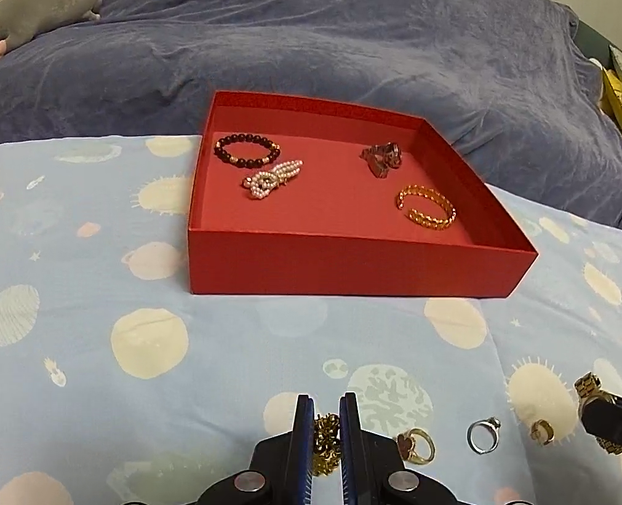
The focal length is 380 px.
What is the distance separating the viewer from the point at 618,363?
253 mm

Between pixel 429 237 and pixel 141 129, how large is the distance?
686 millimetres

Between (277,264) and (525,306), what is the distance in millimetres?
209

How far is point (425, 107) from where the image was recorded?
79.2 centimetres

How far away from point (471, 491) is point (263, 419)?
0.386 feet

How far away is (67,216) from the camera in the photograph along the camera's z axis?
256 millimetres

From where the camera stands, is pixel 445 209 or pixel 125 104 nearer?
pixel 445 209

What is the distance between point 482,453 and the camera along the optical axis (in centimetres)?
17.6

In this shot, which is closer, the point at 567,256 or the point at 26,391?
the point at 26,391

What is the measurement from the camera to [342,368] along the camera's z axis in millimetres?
205

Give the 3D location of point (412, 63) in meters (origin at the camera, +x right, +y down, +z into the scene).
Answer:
(0.252, -0.504, 0.885)

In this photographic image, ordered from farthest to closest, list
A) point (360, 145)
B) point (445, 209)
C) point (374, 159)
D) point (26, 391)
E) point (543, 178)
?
point (543, 178) → point (360, 145) → point (374, 159) → point (445, 209) → point (26, 391)

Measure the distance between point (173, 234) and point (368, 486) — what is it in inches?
9.07

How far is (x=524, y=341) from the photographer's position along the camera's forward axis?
25.0 cm

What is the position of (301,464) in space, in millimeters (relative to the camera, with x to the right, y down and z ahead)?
(-3, 50, 81)

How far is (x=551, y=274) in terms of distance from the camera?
0.322 m

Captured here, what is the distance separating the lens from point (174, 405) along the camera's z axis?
17.0 centimetres
